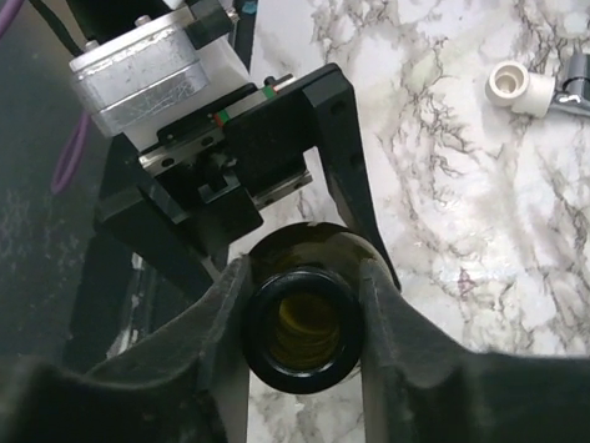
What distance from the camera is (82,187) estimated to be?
1.775 ft

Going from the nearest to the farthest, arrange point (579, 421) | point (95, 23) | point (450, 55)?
point (579, 421), point (95, 23), point (450, 55)

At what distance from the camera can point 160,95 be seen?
0.542 feet

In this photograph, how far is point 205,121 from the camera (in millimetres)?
219

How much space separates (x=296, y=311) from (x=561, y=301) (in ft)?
1.062

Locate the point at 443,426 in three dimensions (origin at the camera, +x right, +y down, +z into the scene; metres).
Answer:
(0.011, 0.015, 0.037)

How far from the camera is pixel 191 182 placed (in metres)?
0.251

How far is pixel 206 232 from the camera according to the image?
27.1 centimetres

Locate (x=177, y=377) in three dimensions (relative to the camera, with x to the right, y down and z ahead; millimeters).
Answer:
(-16, 21, 68)

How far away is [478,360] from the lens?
34 millimetres

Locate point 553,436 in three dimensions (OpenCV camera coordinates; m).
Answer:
(0.016, 0.014, 0.030)

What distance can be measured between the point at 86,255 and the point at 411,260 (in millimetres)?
317

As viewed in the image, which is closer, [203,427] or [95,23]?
[203,427]

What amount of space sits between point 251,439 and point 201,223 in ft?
0.562

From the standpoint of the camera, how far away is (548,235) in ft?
1.278

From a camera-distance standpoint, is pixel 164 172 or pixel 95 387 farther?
pixel 164 172

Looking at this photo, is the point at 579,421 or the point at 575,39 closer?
the point at 579,421

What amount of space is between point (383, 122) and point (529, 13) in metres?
0.203

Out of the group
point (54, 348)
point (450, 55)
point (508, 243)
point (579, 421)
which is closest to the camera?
point (579, 421)

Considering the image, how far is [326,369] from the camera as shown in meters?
0.111

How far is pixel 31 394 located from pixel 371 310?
74 mm

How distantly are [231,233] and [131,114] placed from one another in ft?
0.423

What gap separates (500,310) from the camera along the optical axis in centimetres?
37.4
